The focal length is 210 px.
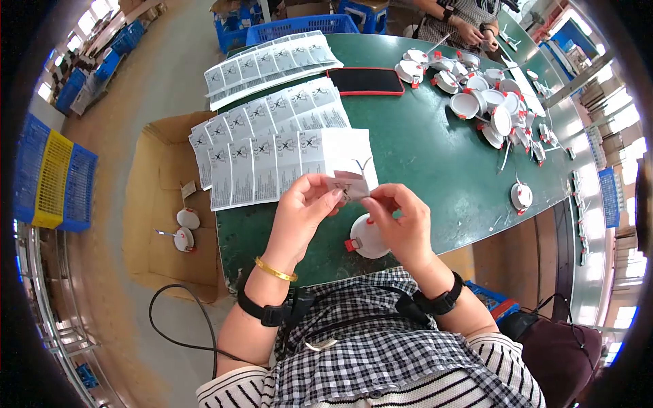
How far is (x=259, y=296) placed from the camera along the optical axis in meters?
0.24

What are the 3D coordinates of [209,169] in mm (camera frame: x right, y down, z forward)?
(-232, -66, 336)

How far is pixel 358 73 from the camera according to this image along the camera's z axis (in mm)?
779

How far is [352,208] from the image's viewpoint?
1.159 ft

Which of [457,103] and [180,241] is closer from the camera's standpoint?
[457,103]

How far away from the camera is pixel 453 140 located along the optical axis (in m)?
0.40

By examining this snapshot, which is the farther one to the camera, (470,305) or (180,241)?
(180,241)

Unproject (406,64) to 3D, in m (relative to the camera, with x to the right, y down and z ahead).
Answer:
(0.174, -0.333, 0.391)

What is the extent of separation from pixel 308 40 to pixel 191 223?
1.878 feet

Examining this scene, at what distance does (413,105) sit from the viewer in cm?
40.7

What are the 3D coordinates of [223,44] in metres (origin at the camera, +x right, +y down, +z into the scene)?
(-0.943, -1.372, 1.194)

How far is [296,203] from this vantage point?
0.869 ft

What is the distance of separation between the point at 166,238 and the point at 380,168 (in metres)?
0.63

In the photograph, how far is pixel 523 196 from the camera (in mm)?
351

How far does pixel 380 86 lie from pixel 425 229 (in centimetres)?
78.9

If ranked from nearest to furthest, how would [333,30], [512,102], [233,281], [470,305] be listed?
[470,305] → [233,281] → [512,102] → [333,30]

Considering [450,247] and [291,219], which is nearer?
[291,219]

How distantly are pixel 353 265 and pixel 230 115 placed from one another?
1.152 ft

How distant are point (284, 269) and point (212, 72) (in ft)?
1.51

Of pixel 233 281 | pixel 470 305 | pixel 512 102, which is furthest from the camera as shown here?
pixel 512 102

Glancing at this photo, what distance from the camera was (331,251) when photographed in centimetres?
33.8

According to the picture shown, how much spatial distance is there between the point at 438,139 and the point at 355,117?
0.602 ft

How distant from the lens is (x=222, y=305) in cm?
35.5
